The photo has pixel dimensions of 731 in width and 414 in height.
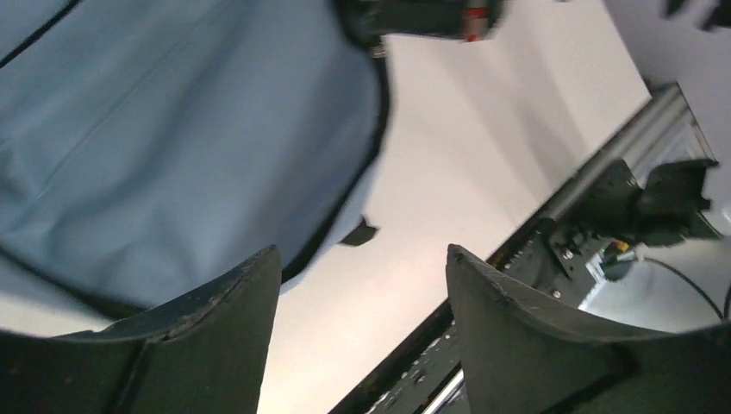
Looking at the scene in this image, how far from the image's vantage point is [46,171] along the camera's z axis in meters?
0.220

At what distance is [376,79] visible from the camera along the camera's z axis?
1.021 ft

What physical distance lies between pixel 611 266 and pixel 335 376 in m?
0.418

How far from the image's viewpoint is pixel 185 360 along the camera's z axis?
0.220ft

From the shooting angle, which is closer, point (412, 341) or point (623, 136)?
point (412, 341)

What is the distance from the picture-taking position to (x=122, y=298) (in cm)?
23.3

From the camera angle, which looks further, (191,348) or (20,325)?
(20,325)

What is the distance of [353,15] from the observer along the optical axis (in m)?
0.308

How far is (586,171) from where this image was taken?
522mm

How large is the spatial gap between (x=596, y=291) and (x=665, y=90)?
1.232 feet

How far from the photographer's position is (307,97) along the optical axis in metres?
0.299

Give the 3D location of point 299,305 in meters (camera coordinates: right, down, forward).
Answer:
(-0.066, 0.094, 0.359)

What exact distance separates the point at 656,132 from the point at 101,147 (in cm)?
72.8

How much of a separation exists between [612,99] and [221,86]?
0.565 meters

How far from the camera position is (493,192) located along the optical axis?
0.459 metres

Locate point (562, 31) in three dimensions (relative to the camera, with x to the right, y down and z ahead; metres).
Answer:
(0.282, -0.256, 0.530)

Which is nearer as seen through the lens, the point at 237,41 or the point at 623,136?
the point at 237,41

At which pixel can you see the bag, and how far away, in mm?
(155, 129), 243 mm
